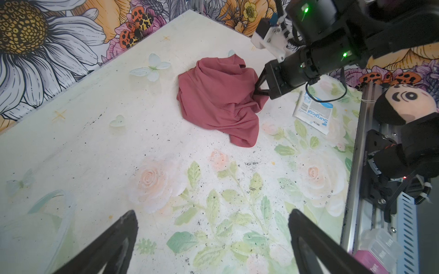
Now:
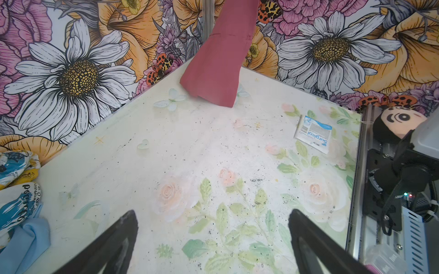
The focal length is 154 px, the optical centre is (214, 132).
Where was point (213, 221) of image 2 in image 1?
[203, 210]
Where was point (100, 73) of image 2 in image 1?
[51, 24]
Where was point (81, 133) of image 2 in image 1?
[35, 106]
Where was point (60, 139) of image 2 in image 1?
[3, 113]
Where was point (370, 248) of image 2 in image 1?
[365, 232]
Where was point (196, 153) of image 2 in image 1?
[182, 133]
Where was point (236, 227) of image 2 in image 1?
[229, 216]
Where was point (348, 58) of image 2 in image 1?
hidden
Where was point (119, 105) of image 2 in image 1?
[86, 72]
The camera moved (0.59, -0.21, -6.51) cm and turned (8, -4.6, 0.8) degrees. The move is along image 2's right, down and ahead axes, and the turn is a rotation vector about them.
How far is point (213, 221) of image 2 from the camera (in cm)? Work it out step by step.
Same point in image 1: (203, 210)
Lens distortion: small, but non-square pixels can throw off triangulation
Depth by eye ~ 34.6 cm
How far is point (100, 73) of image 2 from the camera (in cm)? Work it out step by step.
Same point in image 1: (51, 24)
Lens distortion: small, but non-square pixels can throw off triangulation
Depth by eye ~ 46.1 cm
